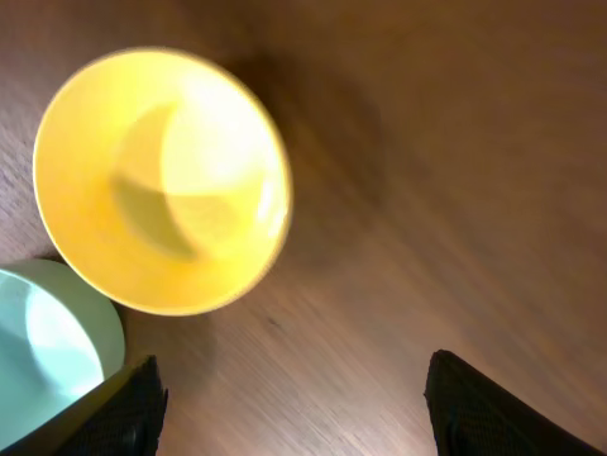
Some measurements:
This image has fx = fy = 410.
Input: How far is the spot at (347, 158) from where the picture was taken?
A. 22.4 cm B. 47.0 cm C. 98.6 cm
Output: A.
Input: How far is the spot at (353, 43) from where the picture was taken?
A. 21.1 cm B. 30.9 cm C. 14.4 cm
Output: A.
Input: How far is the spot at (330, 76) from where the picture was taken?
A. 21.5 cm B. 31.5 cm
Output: A.
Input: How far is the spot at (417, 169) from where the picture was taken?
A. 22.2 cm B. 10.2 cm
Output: A.
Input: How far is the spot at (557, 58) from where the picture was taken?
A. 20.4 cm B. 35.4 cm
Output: A.
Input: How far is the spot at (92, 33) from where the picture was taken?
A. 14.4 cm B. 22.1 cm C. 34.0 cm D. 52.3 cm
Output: B.
